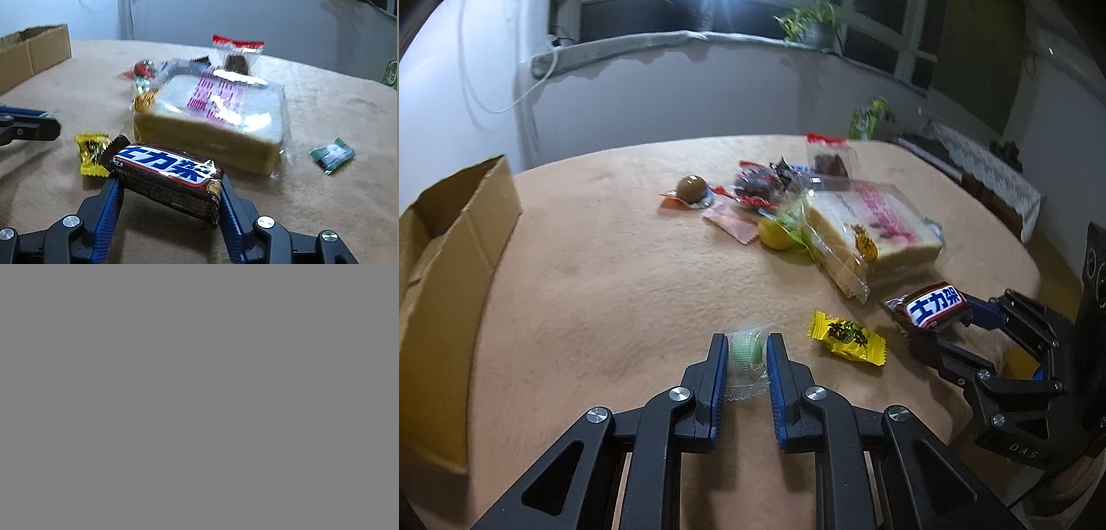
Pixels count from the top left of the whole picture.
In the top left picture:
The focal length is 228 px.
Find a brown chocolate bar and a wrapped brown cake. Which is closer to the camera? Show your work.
Brown chocolate bar: at (166, 179), depth ~ 10.1 cm
Wrapped brown cake: at (235, 54), depth ~ 21.7 cm
Comparison: 10.1 < 21.7
Closer to the camera: brown chocolate bar
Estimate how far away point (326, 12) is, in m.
0.572
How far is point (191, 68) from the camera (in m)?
0.193
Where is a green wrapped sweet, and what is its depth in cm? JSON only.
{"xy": [332, 154], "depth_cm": 14.7}
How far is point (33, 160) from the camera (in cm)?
15.7
